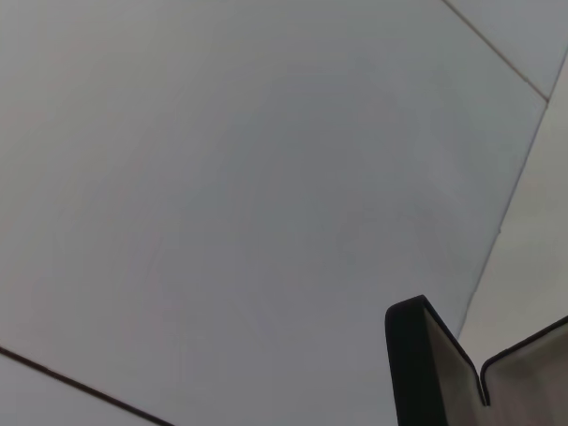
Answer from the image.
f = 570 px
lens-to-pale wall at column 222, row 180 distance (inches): 14.6
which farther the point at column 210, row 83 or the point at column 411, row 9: point at column 411, row 9
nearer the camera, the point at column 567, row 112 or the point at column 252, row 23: point at column 252, row 23
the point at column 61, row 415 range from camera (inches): 12.2
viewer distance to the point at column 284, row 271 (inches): 15.3
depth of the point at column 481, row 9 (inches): 19.7
